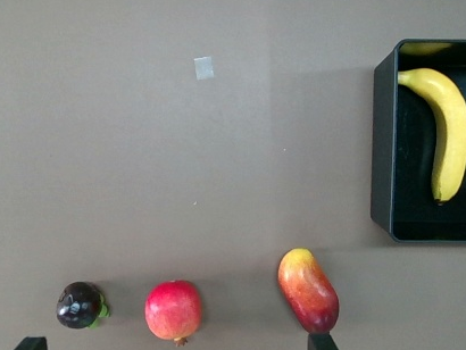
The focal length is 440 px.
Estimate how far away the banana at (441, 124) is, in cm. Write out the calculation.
Actual size ~ 16.0 cm
Opposite edges: (424, 69), (460, 184)
Size in the image = sqrt((460 - 424)**2 + (184 - 69)**2) = 121 px
Distance = focal length * actual size / size in the image = 440 * 16.0 / 121 = 58.2 cm
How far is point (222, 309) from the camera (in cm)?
63.6
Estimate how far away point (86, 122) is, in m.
0.624
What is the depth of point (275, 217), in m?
0.625
